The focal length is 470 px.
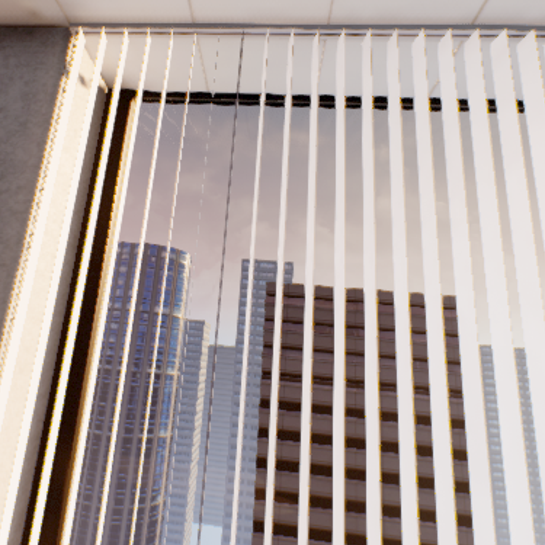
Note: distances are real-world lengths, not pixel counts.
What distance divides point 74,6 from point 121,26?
0.18 metres

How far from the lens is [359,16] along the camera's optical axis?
62.6 inches

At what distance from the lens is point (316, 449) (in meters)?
55.9

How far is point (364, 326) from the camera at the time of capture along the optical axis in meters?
58.4

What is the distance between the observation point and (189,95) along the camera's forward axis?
210 centimetres

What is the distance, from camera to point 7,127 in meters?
1.56

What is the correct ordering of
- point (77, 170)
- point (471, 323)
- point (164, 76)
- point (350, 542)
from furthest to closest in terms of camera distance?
point (471, 323), point (350, 542), point (164, 76), point (77, 170)

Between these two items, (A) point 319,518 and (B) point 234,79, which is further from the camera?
(A) point 319,518

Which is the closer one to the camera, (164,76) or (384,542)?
(164,76)

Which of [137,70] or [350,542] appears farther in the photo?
[350,542]

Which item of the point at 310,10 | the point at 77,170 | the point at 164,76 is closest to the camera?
the point at 310,10

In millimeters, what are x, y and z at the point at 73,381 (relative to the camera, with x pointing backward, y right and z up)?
(-1840, -795, -419)

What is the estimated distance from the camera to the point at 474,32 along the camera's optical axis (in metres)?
1.64

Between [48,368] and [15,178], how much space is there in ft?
2.47

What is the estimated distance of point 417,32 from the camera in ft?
5.38

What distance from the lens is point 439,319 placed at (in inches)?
2314

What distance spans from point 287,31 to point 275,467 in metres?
58.1

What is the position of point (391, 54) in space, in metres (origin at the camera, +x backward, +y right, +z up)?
(-1.80, 0.47, 0.87)

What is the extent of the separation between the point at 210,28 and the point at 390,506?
6021 centimetres

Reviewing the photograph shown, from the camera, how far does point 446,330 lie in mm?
58556

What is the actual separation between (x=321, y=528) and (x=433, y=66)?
195 feet

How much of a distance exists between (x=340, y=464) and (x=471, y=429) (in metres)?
14.7

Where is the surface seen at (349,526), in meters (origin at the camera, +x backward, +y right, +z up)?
(-54.71, 7.46, -25.83)
